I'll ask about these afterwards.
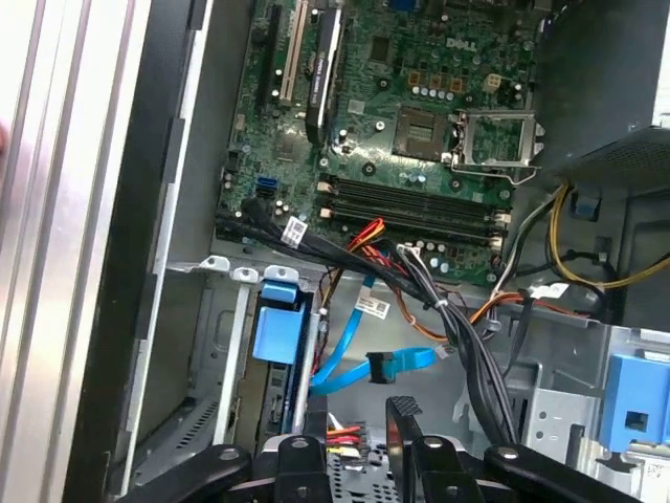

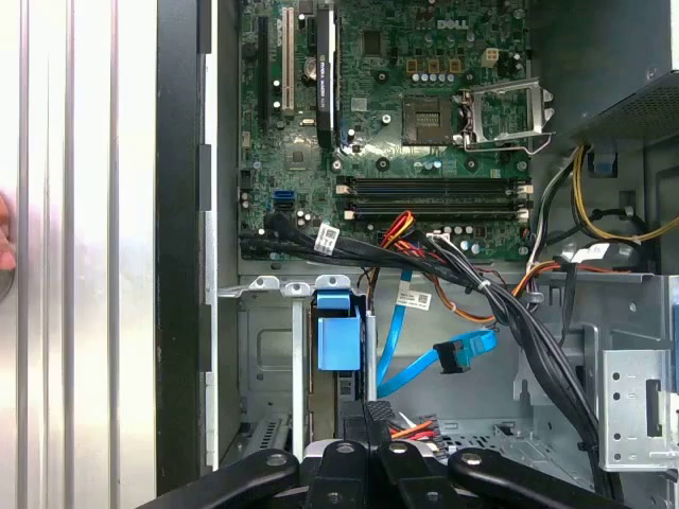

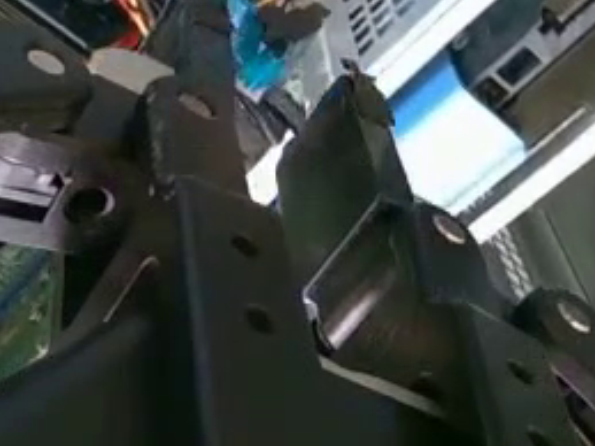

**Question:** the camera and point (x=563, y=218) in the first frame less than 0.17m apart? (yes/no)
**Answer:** No

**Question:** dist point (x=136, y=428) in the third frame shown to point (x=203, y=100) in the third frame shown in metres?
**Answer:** 0.06m

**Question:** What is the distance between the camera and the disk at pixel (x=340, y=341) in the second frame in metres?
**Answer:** 0.21m

